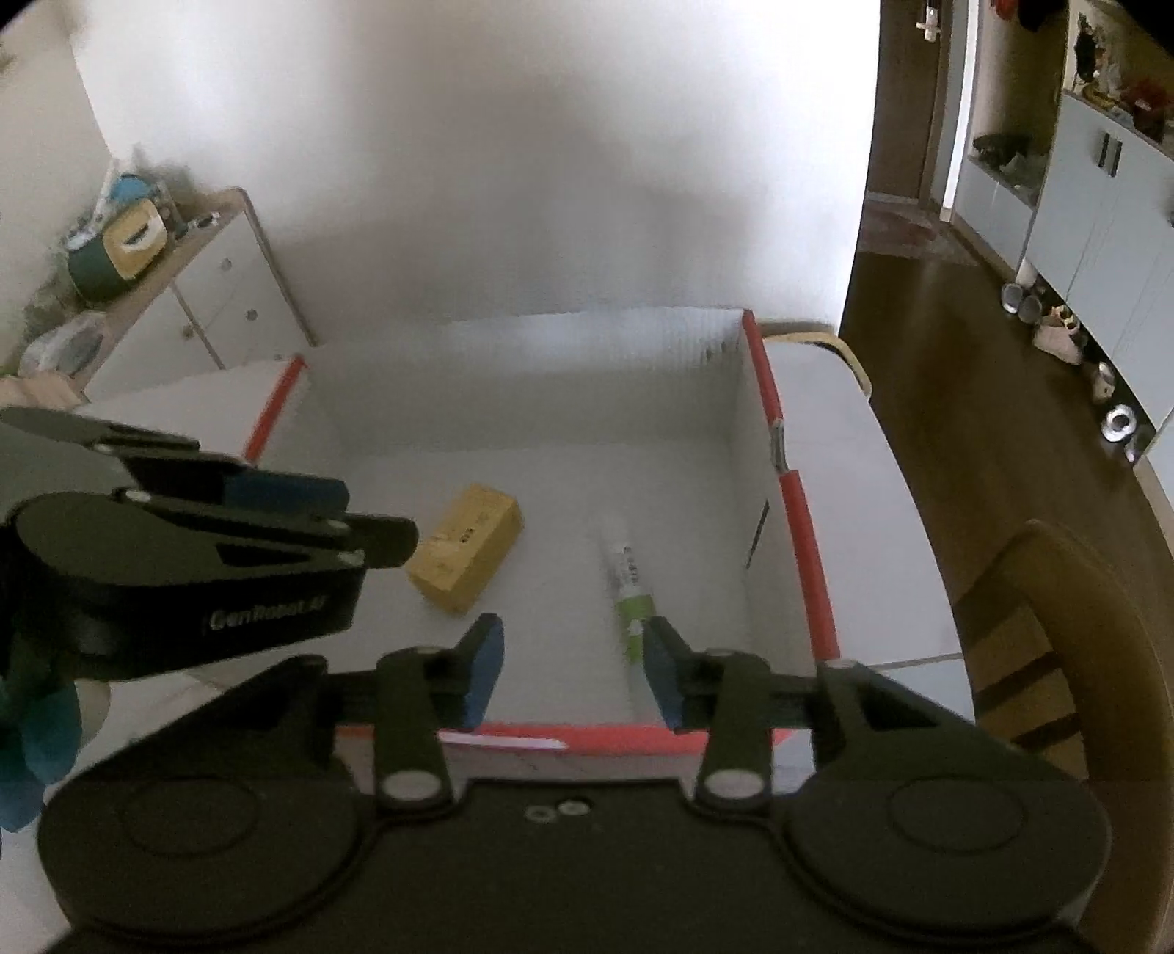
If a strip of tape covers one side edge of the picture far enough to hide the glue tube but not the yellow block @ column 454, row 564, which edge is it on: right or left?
right
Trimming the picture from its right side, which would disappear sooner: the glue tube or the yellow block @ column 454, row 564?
the glue tube
